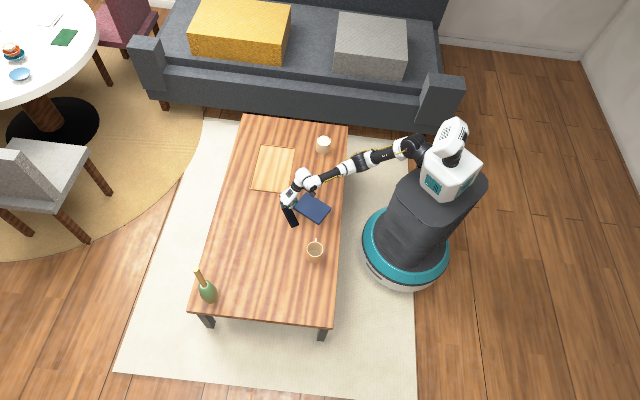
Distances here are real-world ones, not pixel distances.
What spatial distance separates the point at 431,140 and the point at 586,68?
80.50 inches

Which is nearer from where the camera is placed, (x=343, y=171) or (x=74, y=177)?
(x=343, y=171)

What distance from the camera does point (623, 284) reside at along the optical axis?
249.9 centimetres

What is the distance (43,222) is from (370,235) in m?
2.114

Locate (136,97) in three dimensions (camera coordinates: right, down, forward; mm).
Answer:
(-1515, -846, 3046)

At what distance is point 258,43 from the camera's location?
2.478 m

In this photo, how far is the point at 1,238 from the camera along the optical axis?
232.0 cm

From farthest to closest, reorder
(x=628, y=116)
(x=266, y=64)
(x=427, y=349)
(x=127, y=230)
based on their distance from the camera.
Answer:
(x=628, y=116) → (x=266, y=64) → (x=127, y=230) → (x=427, y=349)

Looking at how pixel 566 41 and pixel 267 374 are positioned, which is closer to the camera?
pixel 267 374

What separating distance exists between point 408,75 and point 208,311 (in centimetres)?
207.2

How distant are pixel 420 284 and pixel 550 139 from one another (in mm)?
1980

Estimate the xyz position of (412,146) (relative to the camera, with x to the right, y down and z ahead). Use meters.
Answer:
(0.408, -0.236, 1.629)

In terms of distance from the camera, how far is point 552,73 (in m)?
3.667

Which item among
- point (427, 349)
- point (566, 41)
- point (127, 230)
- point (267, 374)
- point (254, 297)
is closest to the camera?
point (254, 297)

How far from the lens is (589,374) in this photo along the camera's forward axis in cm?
217.1

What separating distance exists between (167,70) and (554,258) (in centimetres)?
301.7

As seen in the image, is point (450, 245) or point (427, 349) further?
point (450, 245)

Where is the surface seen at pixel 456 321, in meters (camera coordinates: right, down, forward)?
(0.842, 0.750, 2.277)

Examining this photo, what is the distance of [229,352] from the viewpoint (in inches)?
81.57

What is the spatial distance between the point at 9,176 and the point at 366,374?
6.862ft

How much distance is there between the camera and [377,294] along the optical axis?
7.597ft

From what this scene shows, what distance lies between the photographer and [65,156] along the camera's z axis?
6.978 ft

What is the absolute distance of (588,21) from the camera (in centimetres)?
347.3
